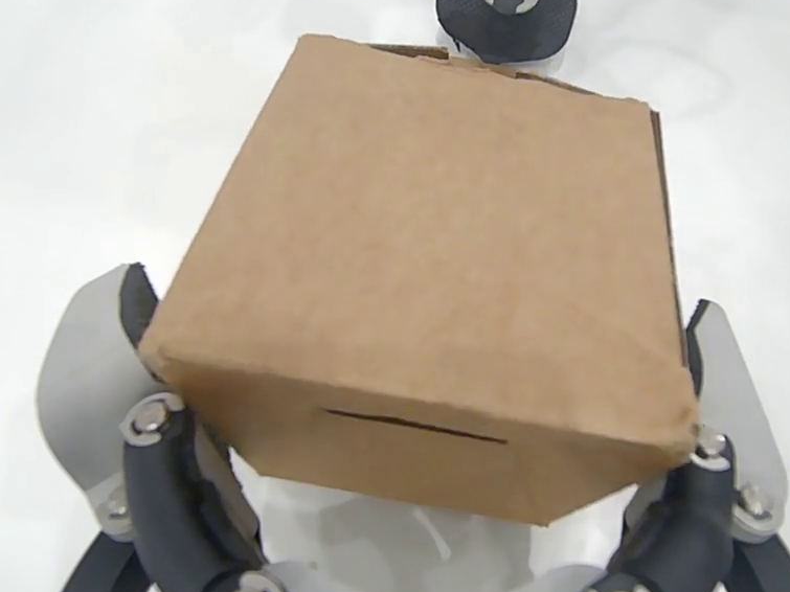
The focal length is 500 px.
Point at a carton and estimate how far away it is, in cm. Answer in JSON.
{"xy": [435, 262], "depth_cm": 8.5}
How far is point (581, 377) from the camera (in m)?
0.08
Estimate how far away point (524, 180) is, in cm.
9.6
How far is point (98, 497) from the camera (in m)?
0.08
